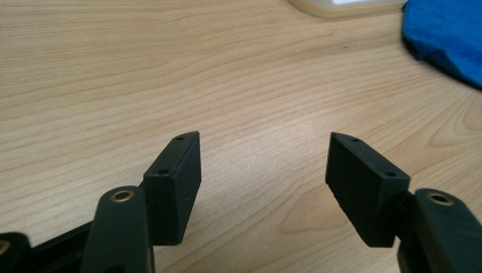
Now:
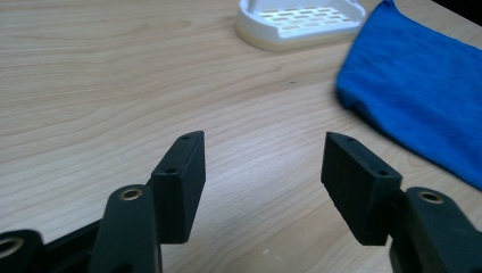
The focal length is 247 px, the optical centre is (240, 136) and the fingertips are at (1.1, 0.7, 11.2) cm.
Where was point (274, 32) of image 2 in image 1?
out of view
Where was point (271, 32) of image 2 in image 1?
out of view
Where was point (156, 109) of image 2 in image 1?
[223, 63]
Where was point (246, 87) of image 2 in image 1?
[301, 48]
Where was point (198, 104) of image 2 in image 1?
[260, 60]
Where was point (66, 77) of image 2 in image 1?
[141, 32]
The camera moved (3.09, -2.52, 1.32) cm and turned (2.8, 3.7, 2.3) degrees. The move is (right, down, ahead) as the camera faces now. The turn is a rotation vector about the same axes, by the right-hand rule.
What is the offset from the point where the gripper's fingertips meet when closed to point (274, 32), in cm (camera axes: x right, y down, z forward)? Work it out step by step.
In image 1: out of view, so can't triangulate
Depth ≈ 22.8 cm
Right of the camera = (x − centre x) × depth / focal length = (274 − 240) × 22.8 / 247 = 3.1 cm
Down from the camera = (y − centre y) × depth / focal length = (32 − 136) × 22.8 / 247 = -9.6 cm
Offset = (right, down, depth) − fingertips = (3.1, -9.6, 22.8) − (1.1, 0.7, 11.2) = (2.0, -10.3, 11.6) cm
Between the fingers? no
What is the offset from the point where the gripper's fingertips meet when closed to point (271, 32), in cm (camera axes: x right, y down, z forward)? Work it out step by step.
In image 1: out of view, so can't triangulate
Depth ≈ 22.8 cm
Right of the camera = (x − centre x) × depth / focal length = (271 − 240) × 22.8 / 247 = 2.9 cm
Down from the camera = (y − centre y) × depth / focal length = (32 − 136) × 22.8 / 247 = -9.6 cm
Offset = (right, down, depth) − fingertips = (2.9, -9.6, 22.8) − (1.1, 0.7, 11.2) = (1.8, -10.3, 11.6) cm
Between the fingers? no
